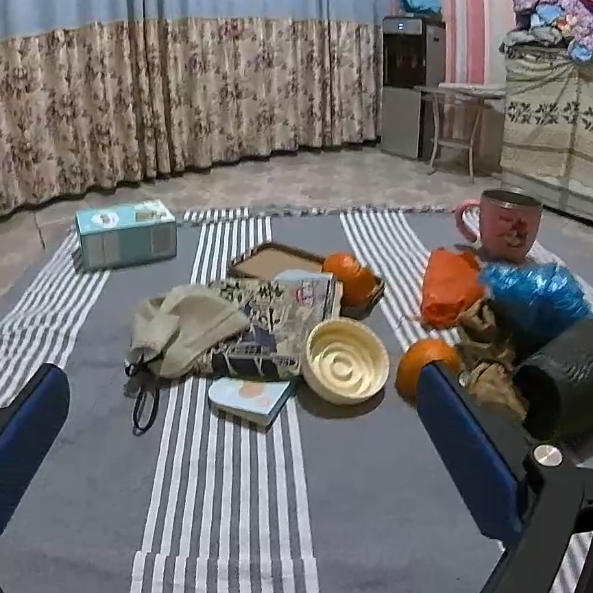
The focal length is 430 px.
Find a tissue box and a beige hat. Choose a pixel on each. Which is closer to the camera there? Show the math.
Tissue box: at (125, 241), depth ~ 44.3 cm
Beige hat: at (185, 330), depth ~ 30.8 cm
Depths: 30.8 < 44.3
Closer to the camera: beige hat
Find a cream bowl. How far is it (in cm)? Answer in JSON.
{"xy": [345, 369], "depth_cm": 27.4}
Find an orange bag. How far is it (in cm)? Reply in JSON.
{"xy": [449, 287], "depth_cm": 34.6}
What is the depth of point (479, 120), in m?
2.31
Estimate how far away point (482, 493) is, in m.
0.07
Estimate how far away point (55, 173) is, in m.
2.13
